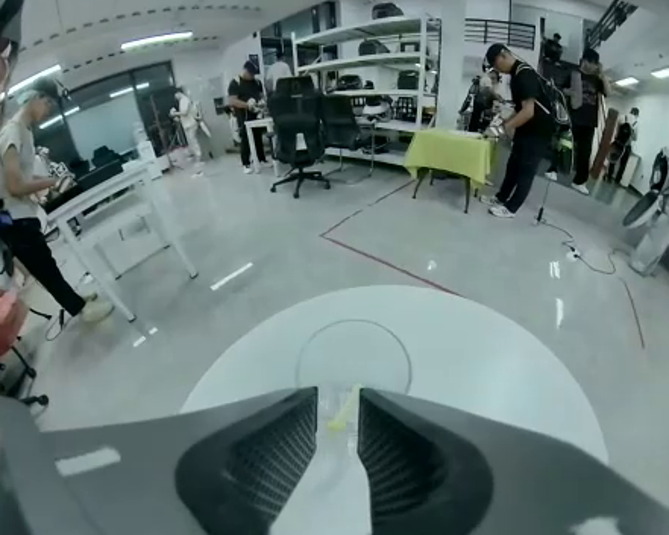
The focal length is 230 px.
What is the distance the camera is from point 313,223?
2.117 metres

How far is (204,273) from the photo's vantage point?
1.658 m

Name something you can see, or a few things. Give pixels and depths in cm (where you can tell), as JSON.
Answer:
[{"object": "yellow-green table", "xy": [448, 156], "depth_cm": 193.0}, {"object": "cup", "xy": [337, 409]}]

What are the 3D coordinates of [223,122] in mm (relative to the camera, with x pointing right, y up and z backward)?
(-3002, 3983, -5389)

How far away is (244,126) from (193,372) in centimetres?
372.4

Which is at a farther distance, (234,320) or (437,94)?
(437,94)

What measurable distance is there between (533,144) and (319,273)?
225.2 cm

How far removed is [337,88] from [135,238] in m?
3.444

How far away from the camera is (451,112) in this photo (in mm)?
2673

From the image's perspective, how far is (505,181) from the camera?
82.35 inches

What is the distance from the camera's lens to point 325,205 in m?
2.408

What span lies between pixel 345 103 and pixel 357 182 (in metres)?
0.965

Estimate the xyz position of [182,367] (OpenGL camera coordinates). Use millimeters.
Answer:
(-832, -536, -1060)

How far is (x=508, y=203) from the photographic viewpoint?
205.5 centimetres

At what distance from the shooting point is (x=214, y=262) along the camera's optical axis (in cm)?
175.7

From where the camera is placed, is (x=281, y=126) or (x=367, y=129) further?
(x=367, y=129)

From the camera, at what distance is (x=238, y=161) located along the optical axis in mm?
4513
